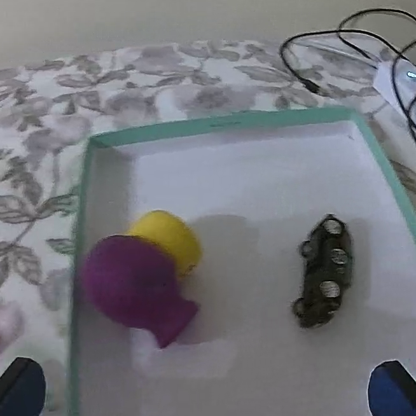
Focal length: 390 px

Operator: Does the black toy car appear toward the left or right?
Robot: right
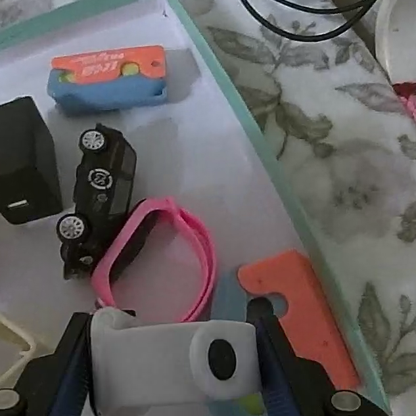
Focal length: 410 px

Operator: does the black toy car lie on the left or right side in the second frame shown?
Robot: left
